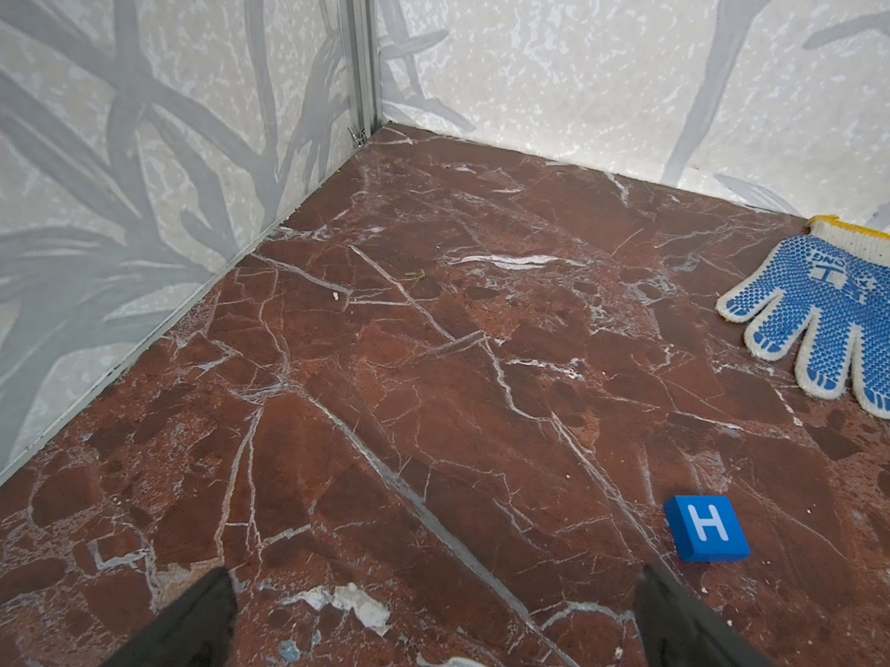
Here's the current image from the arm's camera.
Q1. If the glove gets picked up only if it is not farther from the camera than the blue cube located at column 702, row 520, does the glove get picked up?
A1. no

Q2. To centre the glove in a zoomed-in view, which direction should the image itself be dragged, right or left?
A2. left

